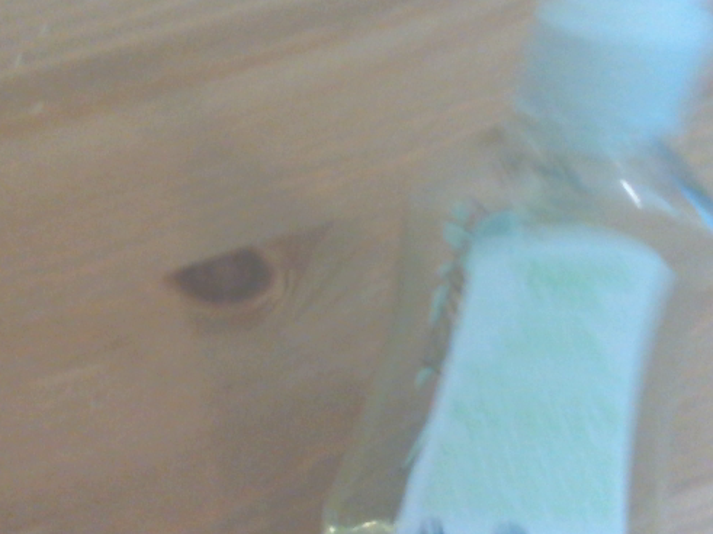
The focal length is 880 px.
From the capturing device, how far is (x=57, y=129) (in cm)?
24.0

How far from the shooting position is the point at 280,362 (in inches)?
9.11

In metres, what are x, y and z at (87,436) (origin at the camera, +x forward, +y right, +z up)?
(0.226, -0.069, -0.043)

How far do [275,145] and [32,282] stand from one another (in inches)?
2.89

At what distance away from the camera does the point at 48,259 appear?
23.4cm

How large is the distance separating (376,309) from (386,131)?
5.0 centimetres

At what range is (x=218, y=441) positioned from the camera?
22.7 cm

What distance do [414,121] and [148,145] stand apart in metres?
0.07

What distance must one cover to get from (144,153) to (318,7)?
64 mm

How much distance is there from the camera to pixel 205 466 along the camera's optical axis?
0.23m

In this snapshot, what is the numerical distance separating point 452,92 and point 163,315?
10.0 centimetres

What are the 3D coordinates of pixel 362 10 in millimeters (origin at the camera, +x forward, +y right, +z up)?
(248, 2, 72)

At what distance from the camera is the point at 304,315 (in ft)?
0.77

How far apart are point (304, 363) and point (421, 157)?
6.5 cm

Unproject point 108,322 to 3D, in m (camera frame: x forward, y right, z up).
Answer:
(0.231, -0.065, -0.015)

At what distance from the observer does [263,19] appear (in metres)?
0.25

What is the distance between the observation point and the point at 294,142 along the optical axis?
0.24m

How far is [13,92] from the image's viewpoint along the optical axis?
0.792ft
